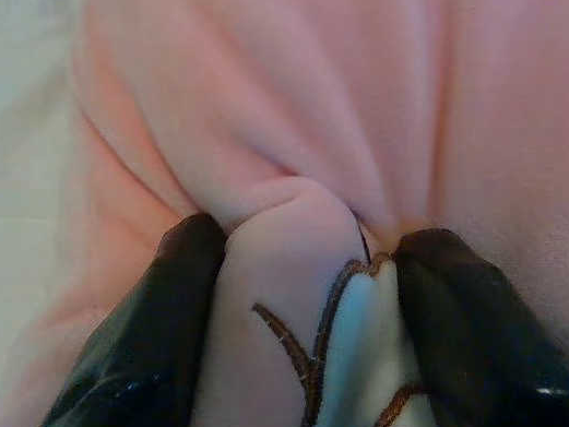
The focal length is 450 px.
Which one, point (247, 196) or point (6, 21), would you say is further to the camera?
point (6, 21)

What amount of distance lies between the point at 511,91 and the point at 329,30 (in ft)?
0.120

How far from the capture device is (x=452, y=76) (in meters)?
0.087

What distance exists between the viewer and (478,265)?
7.6 cm

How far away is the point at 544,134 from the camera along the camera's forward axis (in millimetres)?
85

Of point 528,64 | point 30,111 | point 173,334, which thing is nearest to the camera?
point 173,334

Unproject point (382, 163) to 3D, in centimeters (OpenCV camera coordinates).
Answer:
(2.0, -1.0, 9.1)

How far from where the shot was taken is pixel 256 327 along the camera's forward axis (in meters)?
0.074

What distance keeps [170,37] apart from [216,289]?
0.172 ft

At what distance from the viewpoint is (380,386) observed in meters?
0.080

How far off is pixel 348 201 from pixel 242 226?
0.022m

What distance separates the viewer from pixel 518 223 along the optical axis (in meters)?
0.087

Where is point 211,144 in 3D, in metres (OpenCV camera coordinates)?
(-0.015, -0.014, 0.090)

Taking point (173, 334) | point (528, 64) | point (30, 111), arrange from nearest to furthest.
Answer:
point (173, 334) < point (528, 64) < point (30, 111)

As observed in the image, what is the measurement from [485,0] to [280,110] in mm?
43

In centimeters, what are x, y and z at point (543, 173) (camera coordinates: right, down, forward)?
(4.9, -0.8, 8.5)

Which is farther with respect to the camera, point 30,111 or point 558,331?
point 30,111

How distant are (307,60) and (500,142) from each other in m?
0.040

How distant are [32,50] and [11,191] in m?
0.072

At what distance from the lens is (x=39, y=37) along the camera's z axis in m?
0.194

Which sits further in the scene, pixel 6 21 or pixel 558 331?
pixel 6 21

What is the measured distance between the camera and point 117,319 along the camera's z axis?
2.63 inches

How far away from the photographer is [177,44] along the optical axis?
91 mm
